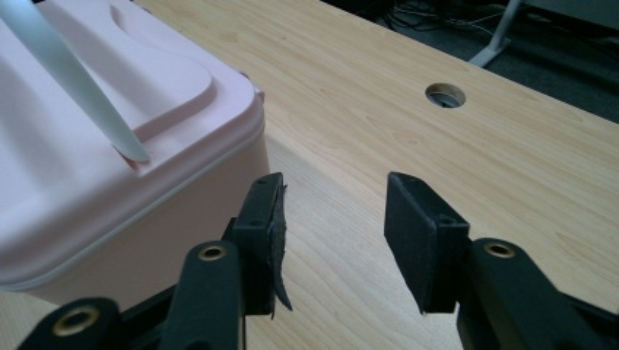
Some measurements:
Say the depth of the point at (35,317).
Roughly 250 millimeters.
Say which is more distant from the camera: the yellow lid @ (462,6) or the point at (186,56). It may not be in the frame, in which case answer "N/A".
N/A
Length of the straight line joining the box @ (110,153) and the point at (237,274)? It may not be in the frame, in which case answer "N/A".
Roughly 118 millimeters.
